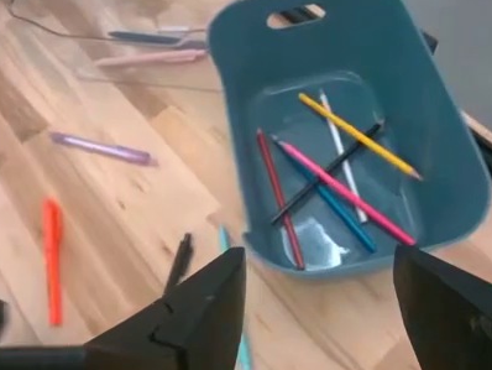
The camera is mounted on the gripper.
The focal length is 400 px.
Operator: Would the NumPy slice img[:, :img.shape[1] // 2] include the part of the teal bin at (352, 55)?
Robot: no
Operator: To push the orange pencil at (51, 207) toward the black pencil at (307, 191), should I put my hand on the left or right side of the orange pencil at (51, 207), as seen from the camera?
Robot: left
